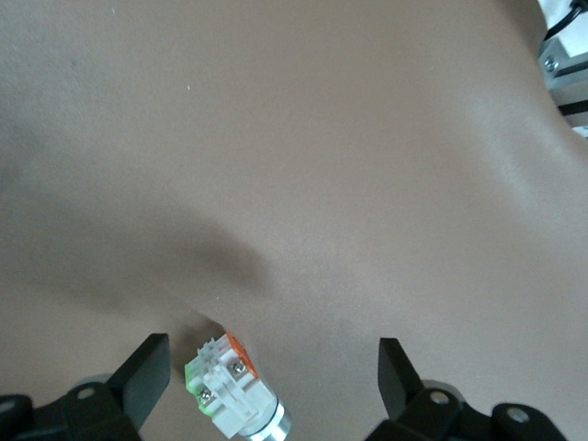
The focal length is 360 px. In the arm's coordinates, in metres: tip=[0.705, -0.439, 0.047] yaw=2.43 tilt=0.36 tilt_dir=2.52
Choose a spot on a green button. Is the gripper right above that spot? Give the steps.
Green button: at (231, 396)
Where the gripper would land: (252, 328)
Gap right in the image: about -0.019 m
Gap up in the image: about -0.018 m
Image right, in the arm's axes = (cos(yaw), sin(yaw)) = (cos(2.43), sin(2.43)) = (-0.757, 0.653)
Image up, in the arm's axes = (-sin(yaw), cos(yaw)) = (-0.653, -0.757)
Move = gap right * image right + gap up * image up = -0.019 * (-0.757, 0.653) + (-0.018) * (-0.653, -0.757) = (0.026, 0.001) m
Target = tip + move = (0.705, -0.439) + (0.026, 0.001) = (0.731, -0.438) m
Distance to move = sqrt(0.026^2 + 0.001^2) = 0.026 m
Lined up (within 0.02 m)? 0.026 >= 0.02, so no
